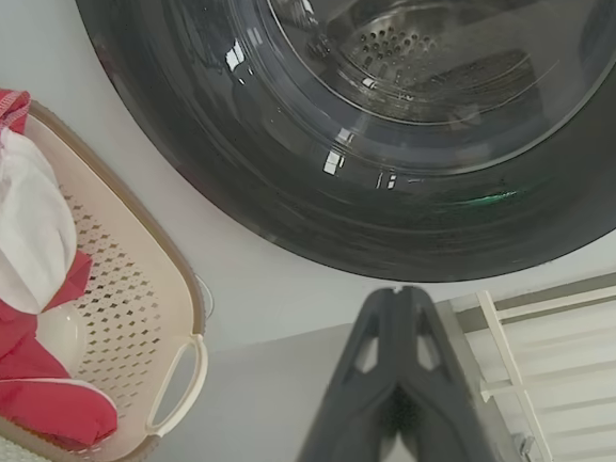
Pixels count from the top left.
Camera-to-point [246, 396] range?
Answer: About 82.6 cm
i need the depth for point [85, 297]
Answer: About 59.1 cm
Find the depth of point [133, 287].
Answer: About 57.5 cm
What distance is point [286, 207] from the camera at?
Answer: About 45.8 cm
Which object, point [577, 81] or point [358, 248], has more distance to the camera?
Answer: Point [358, 248]
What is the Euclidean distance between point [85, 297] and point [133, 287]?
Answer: About 5.7 cm
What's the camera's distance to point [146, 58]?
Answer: About 41.2 cm
